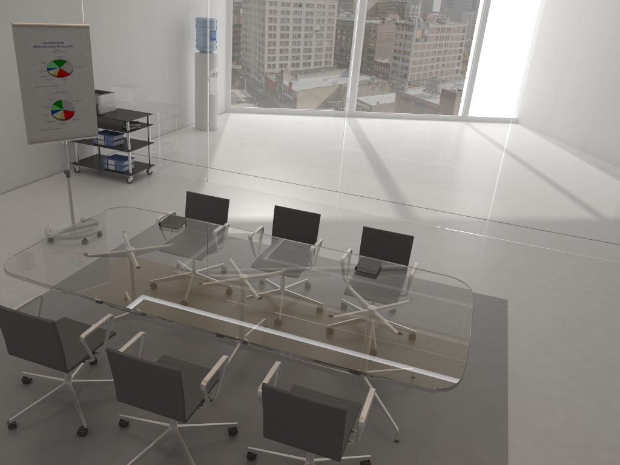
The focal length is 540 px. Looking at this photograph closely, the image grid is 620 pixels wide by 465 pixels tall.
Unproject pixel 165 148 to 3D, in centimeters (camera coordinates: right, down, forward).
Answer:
(-202, -117, 752)

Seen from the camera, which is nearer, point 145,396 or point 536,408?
point 145,396

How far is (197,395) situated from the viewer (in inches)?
118

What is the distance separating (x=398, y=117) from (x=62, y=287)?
429 centimetres

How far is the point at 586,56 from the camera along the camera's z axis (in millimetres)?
5489

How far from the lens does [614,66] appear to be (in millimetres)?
5441

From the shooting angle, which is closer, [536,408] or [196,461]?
[196,461]

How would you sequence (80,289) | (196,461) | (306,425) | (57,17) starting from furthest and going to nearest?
(57,17)
(80,289)
(196,461)
(306,425)

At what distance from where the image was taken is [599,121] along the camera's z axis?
5665 mm

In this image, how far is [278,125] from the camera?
22.5 ft

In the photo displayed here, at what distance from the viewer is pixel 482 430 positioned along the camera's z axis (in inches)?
138

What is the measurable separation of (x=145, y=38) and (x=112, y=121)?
120 cm

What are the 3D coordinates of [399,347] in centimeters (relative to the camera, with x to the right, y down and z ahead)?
(51, 65, 305)

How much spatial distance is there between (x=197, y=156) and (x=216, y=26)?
173 cm

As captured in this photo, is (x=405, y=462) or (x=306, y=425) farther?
(x=405, y=462)

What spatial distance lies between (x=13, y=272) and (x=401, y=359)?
2510 millimetres

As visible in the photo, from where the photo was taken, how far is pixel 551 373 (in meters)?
4.13

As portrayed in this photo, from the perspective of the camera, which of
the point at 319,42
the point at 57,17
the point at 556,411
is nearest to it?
the point at 556,411

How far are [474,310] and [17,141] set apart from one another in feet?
18.6

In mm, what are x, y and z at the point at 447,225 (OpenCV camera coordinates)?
(1690, -86, 6615)

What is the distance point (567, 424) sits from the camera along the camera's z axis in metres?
3.64

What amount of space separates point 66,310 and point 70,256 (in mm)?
864

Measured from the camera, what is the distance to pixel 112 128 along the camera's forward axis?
700 centimetres
